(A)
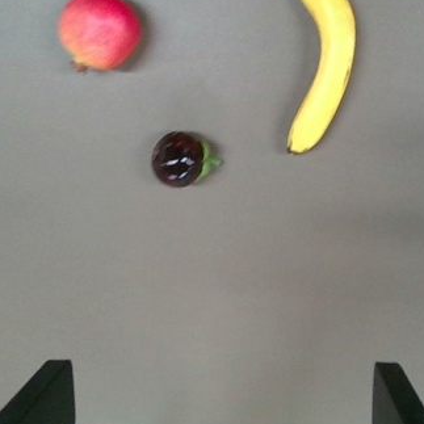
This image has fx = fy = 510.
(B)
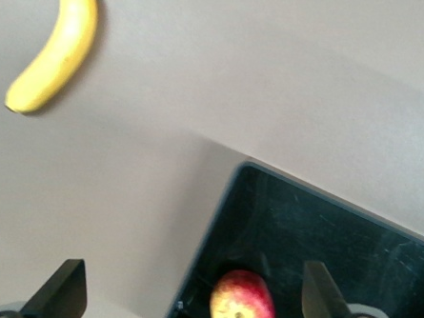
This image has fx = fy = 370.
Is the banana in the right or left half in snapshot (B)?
Left
